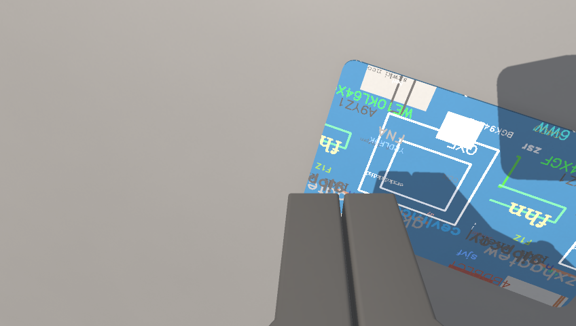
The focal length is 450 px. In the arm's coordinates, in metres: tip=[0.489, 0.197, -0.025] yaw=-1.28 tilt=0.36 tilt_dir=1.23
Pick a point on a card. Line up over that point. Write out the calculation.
Card: pixel (458, 178)
Going straight down, the gripper lands at: (369, 125)
Gap right in the image ≈ 0.025 m
Gap up in the image ≈ -0.013 m
Image right, in the arm's axes = (cos(yaw), sin(yaw)) = (cos(-1.28), sin(-1.28)) = (0.287, -0.958)
Image up, in the arm's axes = (-sin(yaw), cos(yaw)) = (0.958, 0.287)
Move = gap right · image right + gap up · image up = 0.025 · (0.287, -0.958) + (-0.013) · (0.958, 0.287) = (-0.005, -0.028) m
Goal = tip + move = (0.489, 0.197) + (-0.005, -0.028) = (0.484, 0.169) m
Length of the move = √((-0.005)² + (-0.028)²) = 0.028 m
Lined up to begin with (within 0.02 m)? 0.028 ≥ 0.02, so no
